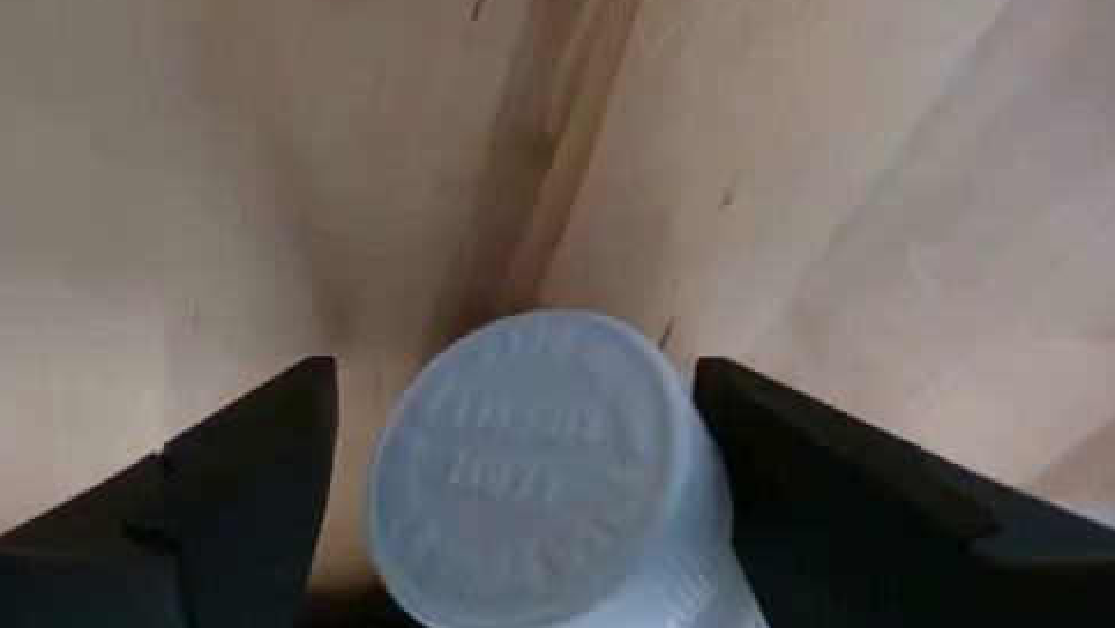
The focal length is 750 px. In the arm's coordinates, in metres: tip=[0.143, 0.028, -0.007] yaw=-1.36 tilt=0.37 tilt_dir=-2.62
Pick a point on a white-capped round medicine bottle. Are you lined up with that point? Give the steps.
White-capped round medicine bottle: at (548, 472)
Going straight down, the gripper lands at: (525, 382)
Gap right in the picture ≈ -0.002 m
Gap up in the picture ≈ 0.012 m, ignoring height (the point only appears below the landing spot because of the viewpoint)
Picture right, in the arm's axes = (cos(yaw), sin(yaw)) = (cos(-1.36), sin(-1.36)) = (0.209, -0.978)
Picture up, in the arm's axes = (-sin(yaw), cos(yaw)) = (0.978, 0.209)
Move = gap right × picture right + gap up × picture up = -0.002 × (0.209, -0.978) + 0.012 × (0.978, 0.209) = (0.011, 0.004) m
Target = tip + move = (0.143, 0.028) + (0.011, 0.004) = (0.154, 0.032) m
Length of the move = √(0.011² + 0.004²) = 0.012 m
Lined up (within 0.02 m)? 0.012 < 0.02, so yes
